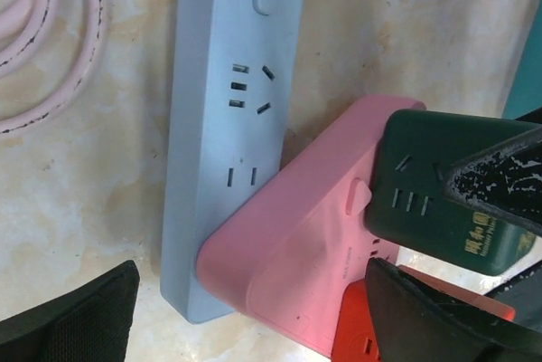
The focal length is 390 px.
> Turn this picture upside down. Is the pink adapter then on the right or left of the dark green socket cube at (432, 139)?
right
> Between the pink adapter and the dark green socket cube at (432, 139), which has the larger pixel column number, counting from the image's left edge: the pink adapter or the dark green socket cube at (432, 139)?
the dark green socket cube
